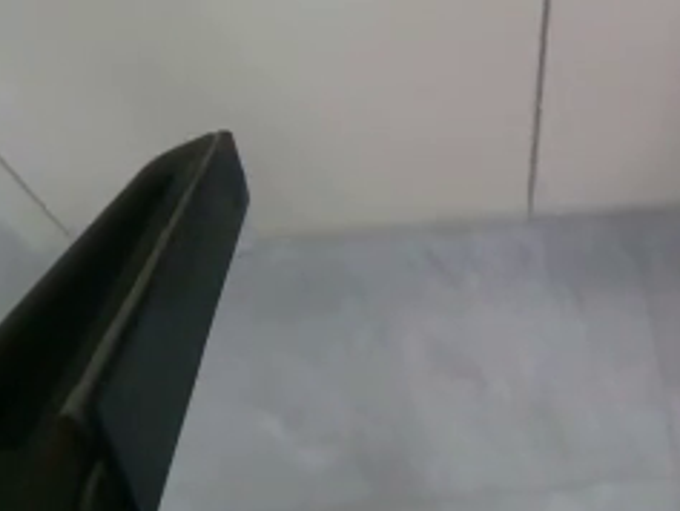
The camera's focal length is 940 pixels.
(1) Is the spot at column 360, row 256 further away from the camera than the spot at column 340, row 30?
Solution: Yes.
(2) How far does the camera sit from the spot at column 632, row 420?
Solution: 85.4 cm.
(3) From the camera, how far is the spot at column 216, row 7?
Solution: 56.5 cm.
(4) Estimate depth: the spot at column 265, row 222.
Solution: 82.5 cm.
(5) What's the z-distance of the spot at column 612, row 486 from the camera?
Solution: 83.2 cm.
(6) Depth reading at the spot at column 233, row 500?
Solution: 88.5 cm.
